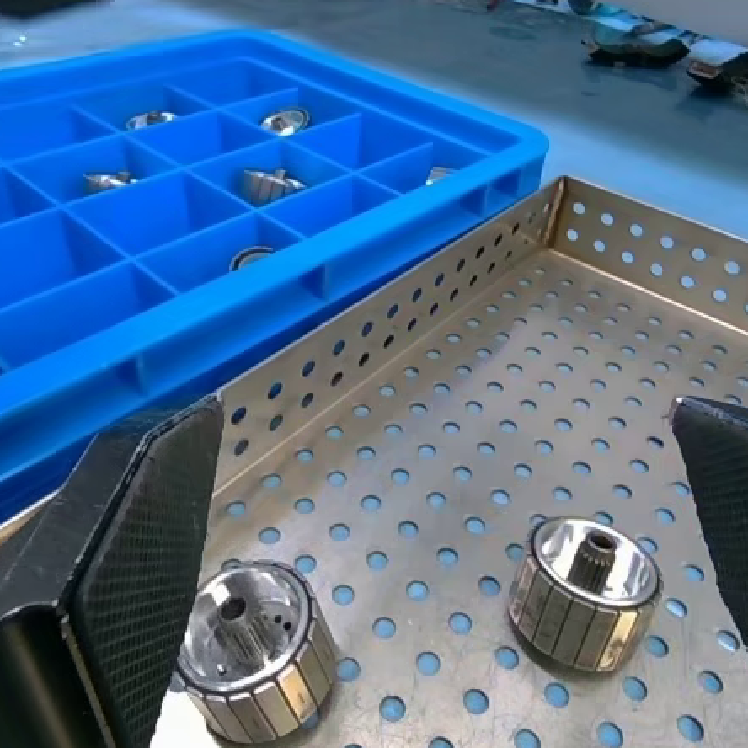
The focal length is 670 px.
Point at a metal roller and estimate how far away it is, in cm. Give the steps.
Pixel: (587, 588)
Opposite edges: (555, 659), (612, 529)
Apparent size = √((612 − 555)² + (659 − 529)²) = 142 px
Actual size ≈ 3.6 cm
Distance = focal length × actual size / apparent size = 670 × 3.6 / 142 = 17.0 cm
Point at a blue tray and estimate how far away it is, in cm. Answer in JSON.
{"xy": [21, 309], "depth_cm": 21.2}
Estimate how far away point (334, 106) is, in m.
0.367
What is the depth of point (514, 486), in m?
0.216
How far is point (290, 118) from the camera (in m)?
0.367
